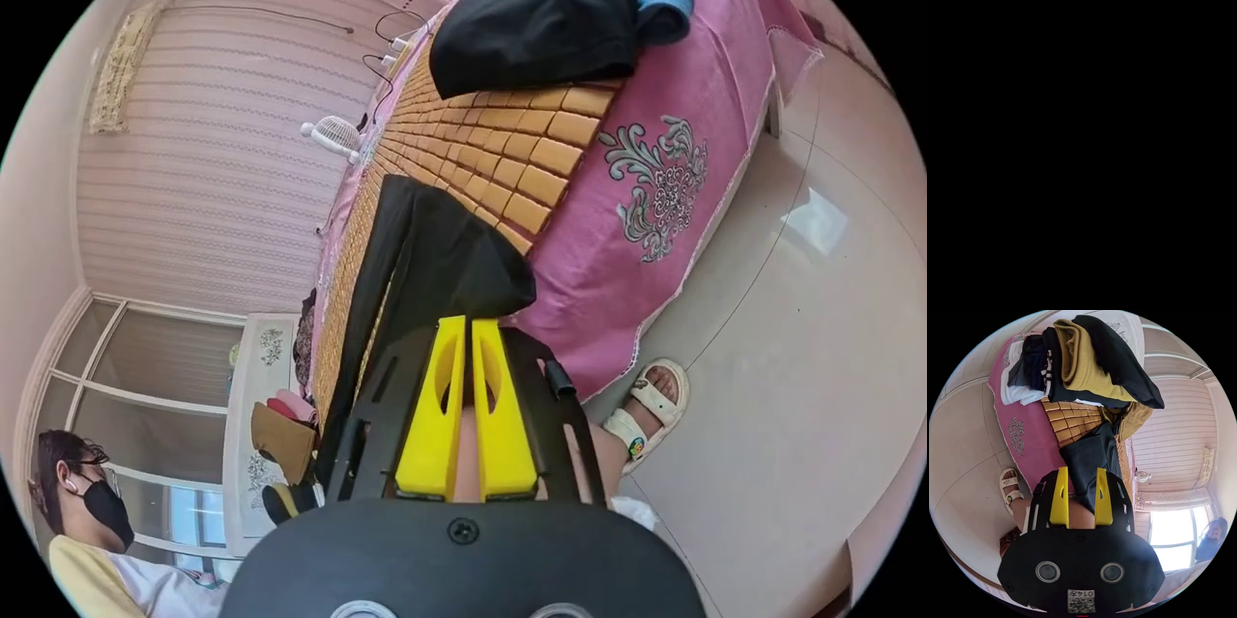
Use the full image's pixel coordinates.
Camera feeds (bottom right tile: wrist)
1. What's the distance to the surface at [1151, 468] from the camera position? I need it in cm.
Depth: 188.1 centimeters.
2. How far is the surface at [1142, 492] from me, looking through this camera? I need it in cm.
Roughly 222.1 centimeters from the viewpoint.
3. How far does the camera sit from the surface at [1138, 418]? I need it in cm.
It's 40.4 centimeters away.
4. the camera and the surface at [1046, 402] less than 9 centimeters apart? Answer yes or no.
no
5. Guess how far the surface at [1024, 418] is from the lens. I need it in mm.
Close to 180 millimeters.
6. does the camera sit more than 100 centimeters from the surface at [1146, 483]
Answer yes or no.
yes
